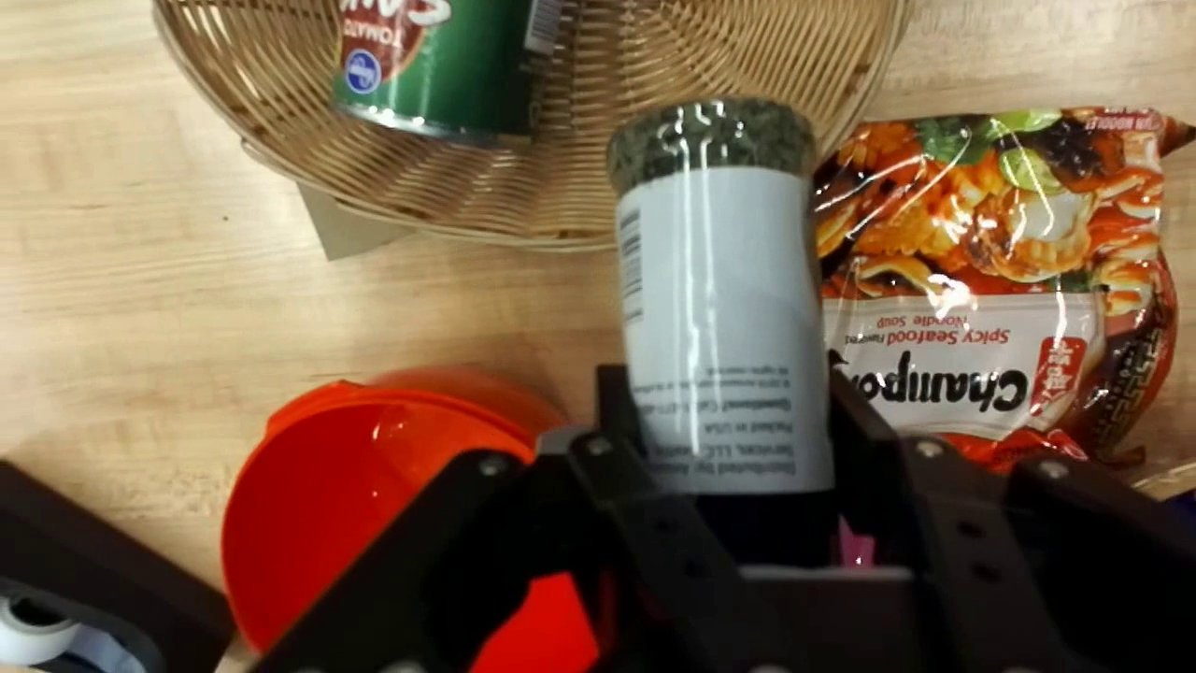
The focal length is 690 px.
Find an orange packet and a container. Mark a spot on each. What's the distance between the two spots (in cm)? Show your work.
Orange packet: at (980, 224), depth: about 23.1 cm
Container: at (719, 309), depth: about 13.2 cm
Offset across the image: about 11.0 cm
Depth offset = 23.1 - 13.2 = 9.9 cm
Distance = sqrt(offset across the image^2 + depth offset^2) = sqrt(11.0^2 + 9.9^2) = 14.8 cm
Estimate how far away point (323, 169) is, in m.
0.218
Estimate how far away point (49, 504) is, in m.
0.315
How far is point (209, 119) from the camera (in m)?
0.275
